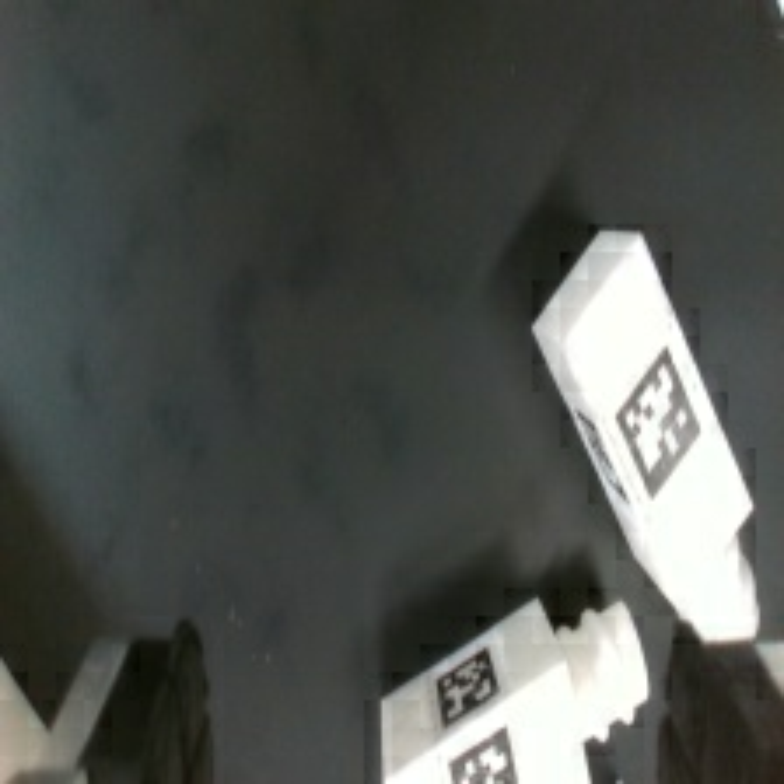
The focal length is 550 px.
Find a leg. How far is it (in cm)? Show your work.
Position in the image: (519, 687)
Opposite edges: (393, 691), (645, 691)
Size in the image = 645 - 393 = 252 px
Physical size: about 8.7 cm
Depth = focal length * physical size / size in the image = 550 * 8.7 / 252 = 19.0 cm
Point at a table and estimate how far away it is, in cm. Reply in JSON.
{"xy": [246, 316], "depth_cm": 19.2}
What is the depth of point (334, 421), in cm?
19.7
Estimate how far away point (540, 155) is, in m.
0.191
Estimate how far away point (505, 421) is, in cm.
20.0
